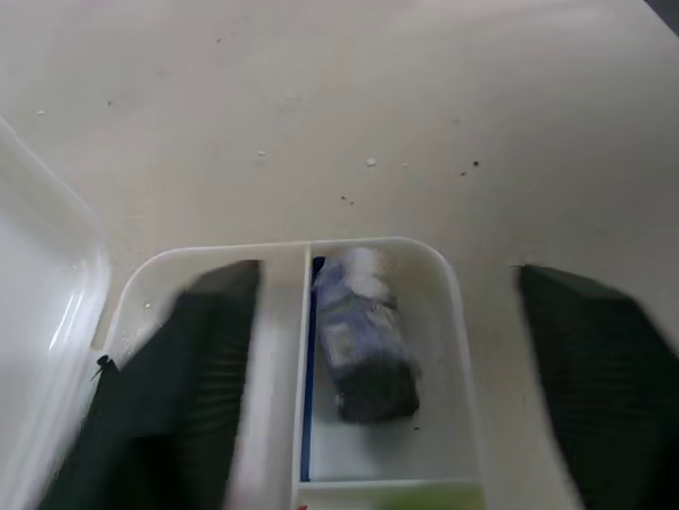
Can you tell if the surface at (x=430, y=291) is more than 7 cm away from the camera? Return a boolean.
True
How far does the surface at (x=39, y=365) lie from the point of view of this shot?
Approx. 14.6 cm
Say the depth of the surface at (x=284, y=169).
Approx. 18.3 cm
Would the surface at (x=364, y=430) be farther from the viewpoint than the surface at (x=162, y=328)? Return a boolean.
True
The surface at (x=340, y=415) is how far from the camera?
Approx. 12.7 cm
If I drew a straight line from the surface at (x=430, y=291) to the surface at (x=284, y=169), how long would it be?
Approx. 7.2 cm
